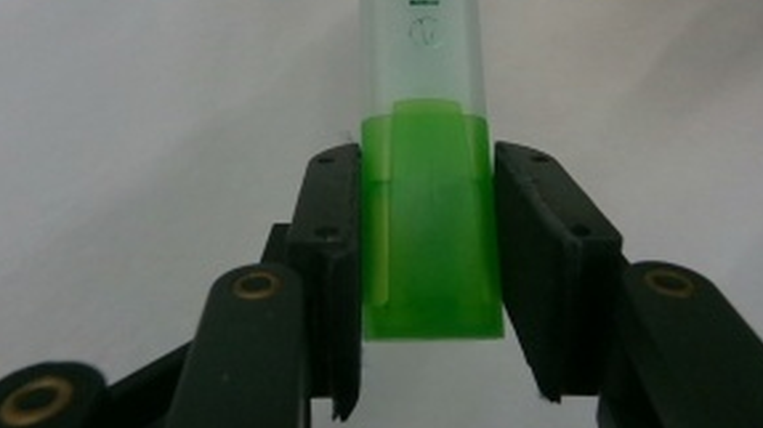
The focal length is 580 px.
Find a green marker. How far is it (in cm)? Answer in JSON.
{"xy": [432, 291], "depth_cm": 8.2}
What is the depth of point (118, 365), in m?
0.142
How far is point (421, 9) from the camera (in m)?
0.096
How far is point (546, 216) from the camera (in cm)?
7.6
